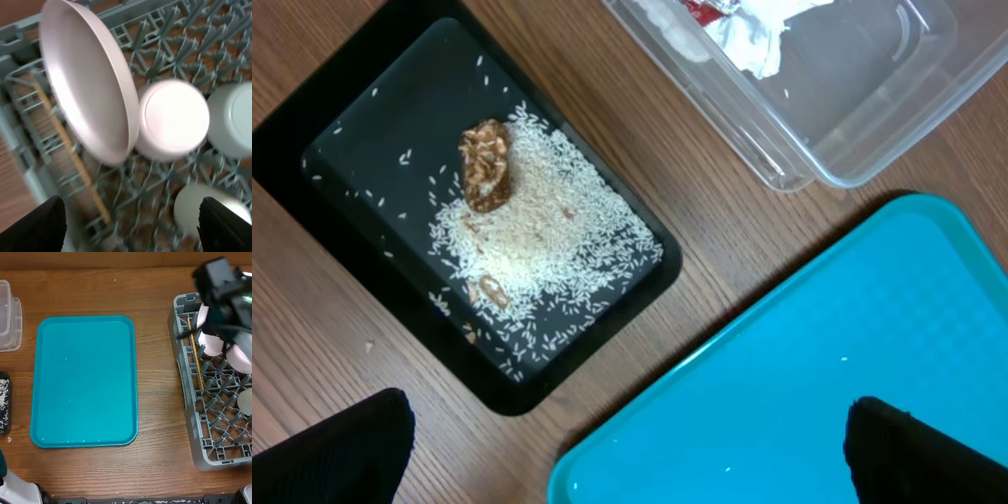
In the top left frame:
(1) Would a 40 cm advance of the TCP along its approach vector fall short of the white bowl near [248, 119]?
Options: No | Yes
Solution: No
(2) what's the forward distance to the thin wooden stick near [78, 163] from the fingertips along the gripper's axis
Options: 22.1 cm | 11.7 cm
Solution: 22.1 cm
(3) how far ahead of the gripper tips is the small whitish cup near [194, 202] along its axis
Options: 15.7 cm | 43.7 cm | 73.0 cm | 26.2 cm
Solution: 15.7 cm
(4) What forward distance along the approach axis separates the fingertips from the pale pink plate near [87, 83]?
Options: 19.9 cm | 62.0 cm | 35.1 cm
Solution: 19.9 cm
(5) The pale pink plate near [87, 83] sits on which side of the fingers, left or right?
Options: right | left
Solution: left
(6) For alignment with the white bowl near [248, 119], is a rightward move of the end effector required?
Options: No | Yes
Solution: Yes
